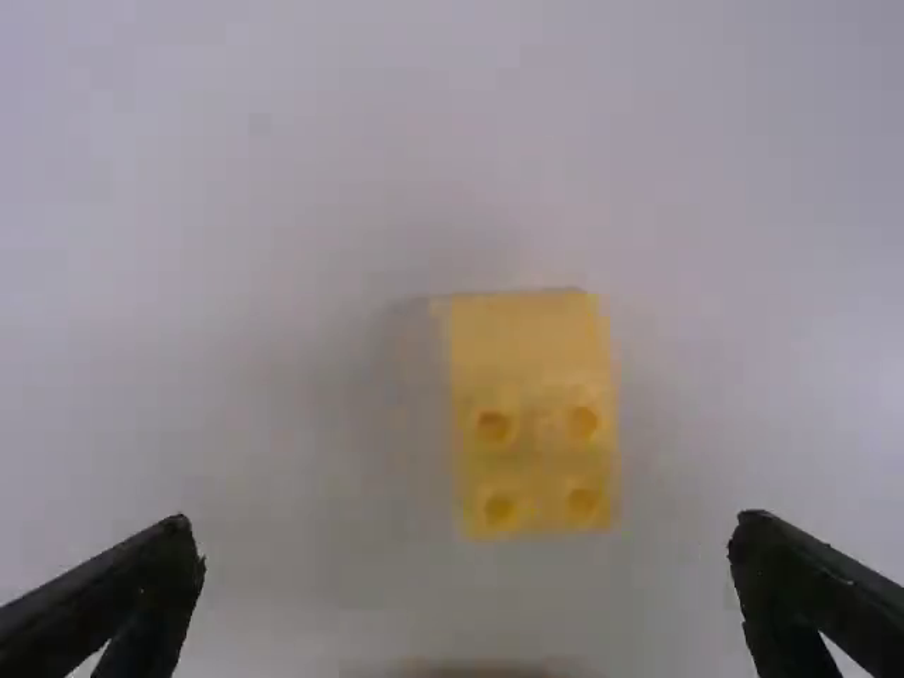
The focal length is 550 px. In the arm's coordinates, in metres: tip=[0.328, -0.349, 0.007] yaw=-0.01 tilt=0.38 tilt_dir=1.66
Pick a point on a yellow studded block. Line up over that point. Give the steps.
Yellow studded block: at (533, 423)
Where the gripper would land: (470, 510)
Error right in the image ≈ 0.013 m
Error up in the image ≈ 0.018 m
Image right, in the arm's axes = (cos(yaw), sin(yaw)) = (cos(-0.01), sin(-0.01)) = (1.000, -0.010)
Image up, in the arm's axes = (-sin(yaw), cos(yaw)) = (0.010, 1.000)
Move = error right × image right + error up × image up = 0.013 × (1.000, -0.010) + 0.018 × (0.010, 1.000) = (0.013, 0.018) m
Goal = tip + move = (0.328, -0.349) + (0.013, 0.018) = (0.341, -0.331) m
Length of the move = √(0.013² + 0.018²) = 0.022 m
Already lined up (within 0.02 m)? 0.022 ≥ 0.02, so no
